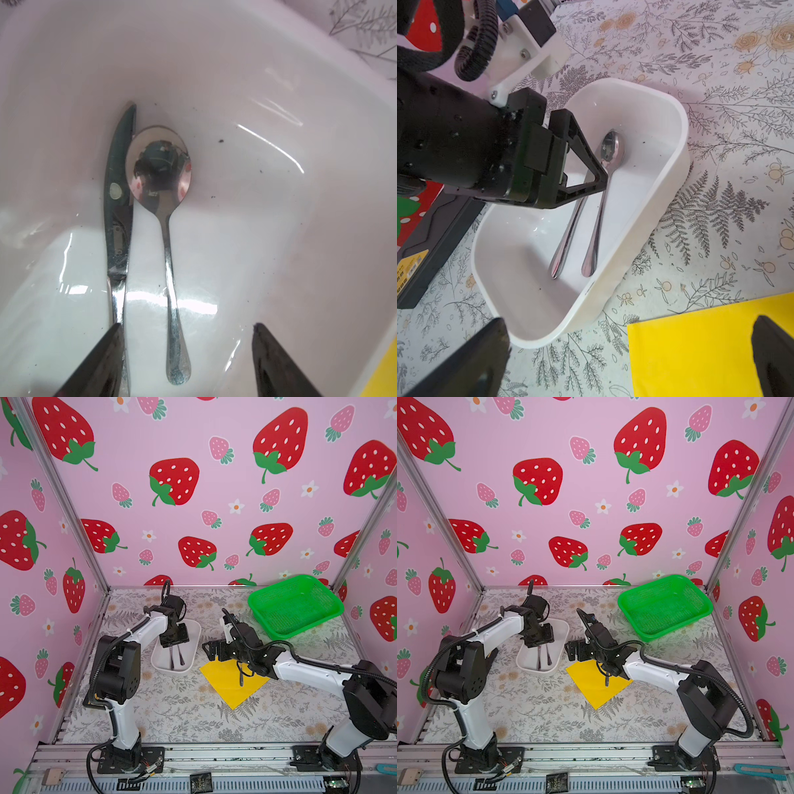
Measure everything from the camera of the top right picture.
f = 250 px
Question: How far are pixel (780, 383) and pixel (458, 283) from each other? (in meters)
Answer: 0.402m

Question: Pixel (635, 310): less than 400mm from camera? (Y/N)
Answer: Y

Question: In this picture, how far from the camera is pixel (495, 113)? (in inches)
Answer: 6.7in

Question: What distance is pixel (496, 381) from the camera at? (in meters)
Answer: 0.095m

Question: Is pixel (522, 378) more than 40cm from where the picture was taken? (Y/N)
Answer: N

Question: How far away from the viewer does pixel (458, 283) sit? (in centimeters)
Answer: 38.6cm

